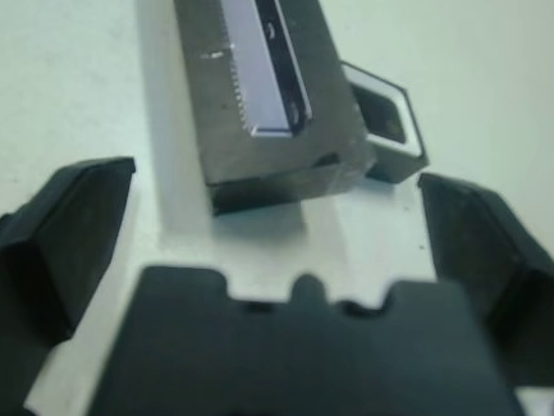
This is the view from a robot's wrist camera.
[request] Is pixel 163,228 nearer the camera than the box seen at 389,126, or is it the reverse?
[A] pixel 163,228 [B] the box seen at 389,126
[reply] A
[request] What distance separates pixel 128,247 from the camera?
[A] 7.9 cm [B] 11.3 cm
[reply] B
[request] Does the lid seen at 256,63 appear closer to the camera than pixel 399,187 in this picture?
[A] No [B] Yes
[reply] B
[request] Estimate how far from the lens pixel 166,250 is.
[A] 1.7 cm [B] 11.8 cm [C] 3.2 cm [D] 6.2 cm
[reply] B
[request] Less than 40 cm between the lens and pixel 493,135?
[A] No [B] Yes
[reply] B
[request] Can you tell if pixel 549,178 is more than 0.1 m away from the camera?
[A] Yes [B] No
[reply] A
